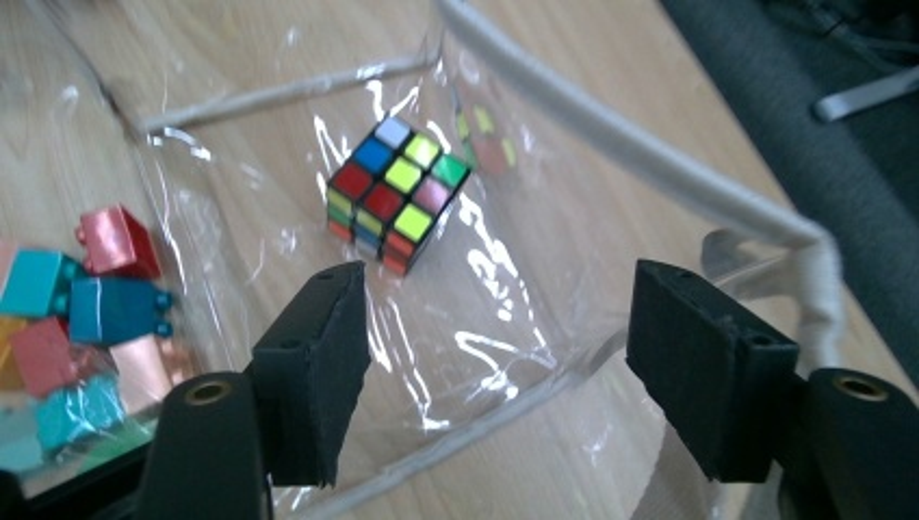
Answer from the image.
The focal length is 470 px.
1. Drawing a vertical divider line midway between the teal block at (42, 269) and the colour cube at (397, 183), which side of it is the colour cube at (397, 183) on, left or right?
right
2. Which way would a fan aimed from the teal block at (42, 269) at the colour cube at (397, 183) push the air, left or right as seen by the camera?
right
